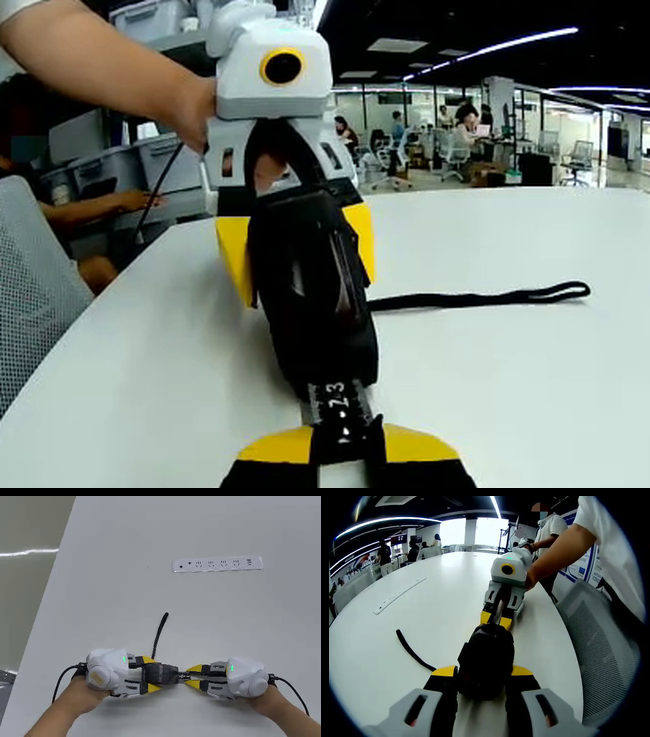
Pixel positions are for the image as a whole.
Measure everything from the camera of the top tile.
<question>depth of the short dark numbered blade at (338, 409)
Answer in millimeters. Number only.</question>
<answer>116</answer>
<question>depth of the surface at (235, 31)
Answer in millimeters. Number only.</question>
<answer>180</answer>
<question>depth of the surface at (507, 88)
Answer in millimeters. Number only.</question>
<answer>4902</answer>
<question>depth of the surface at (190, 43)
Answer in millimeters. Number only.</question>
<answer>821</answer>
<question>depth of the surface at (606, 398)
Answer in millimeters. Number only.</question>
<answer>105</answer>
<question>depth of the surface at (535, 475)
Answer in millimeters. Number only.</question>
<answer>83</answer>
